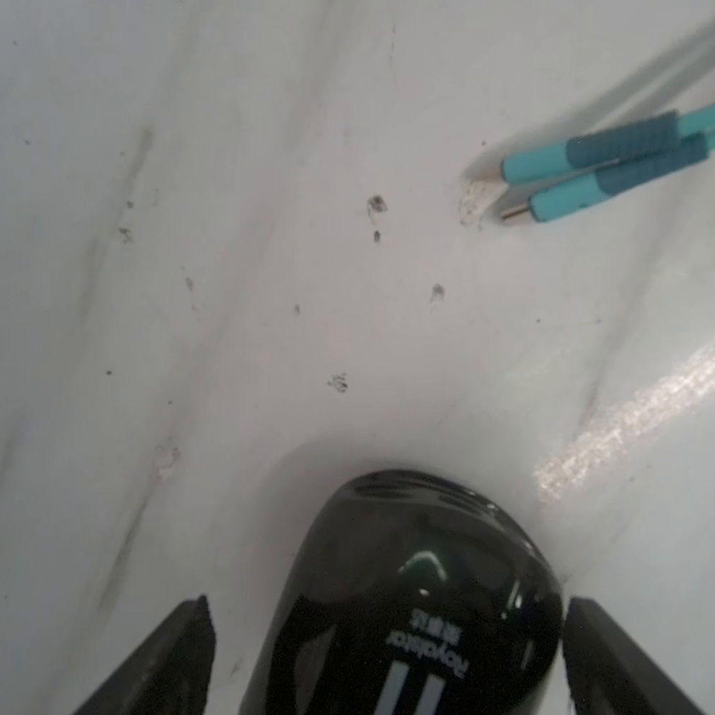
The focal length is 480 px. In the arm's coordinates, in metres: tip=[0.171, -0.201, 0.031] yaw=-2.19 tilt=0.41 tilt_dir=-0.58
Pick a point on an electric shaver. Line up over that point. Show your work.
Electric shaver: at (401, 637)
Spot straight below the gripper: (390, 629)
Gap right in the picture ≈ 0.003 m
Gap up in the picture ≈ 0.005 m
Picture right, in the arm's axes = (cos(yaw), sin(yaw)) = (cos(-2.19), sin(-2.19)) = (-0.580, -0.814)
Picture up, in the arm's axes = (-sin(yaw), cos(yaw)) = (0.814, -0.580)
Move = gap right × picture right + gap up × picture up = 0.003 × (-0.580, -0.814) + 0.005 × (0.814, -0.580) = (0.002, -0.005) m
New position = tip + move = (0.171, -0.201) + (0.002, -0.005) = (0.173, -0.206) m
Length of the move = √(0.002² + (-0.005)²) = 0.005 m
Lined up before the move (within 0.02 m)? 0.005 < 0.02, so yes
